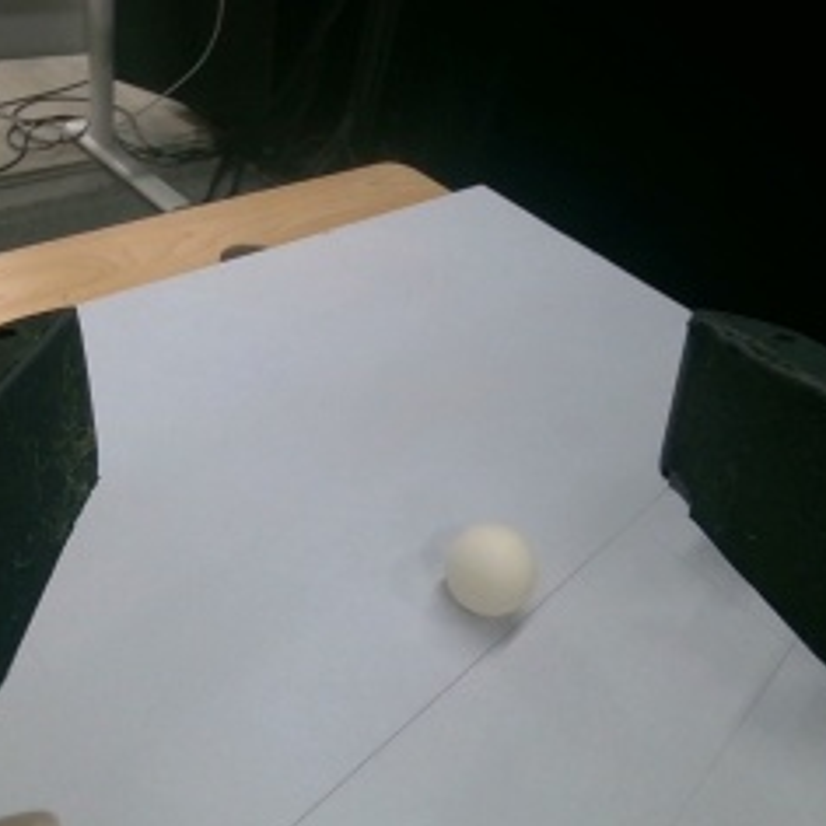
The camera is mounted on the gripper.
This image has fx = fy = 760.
Operator: How wide does the smooth off-white ball at <488, 558> measure?
Robot: The smooth off-white ball at <488, 558>: about 3.9 centimetres.
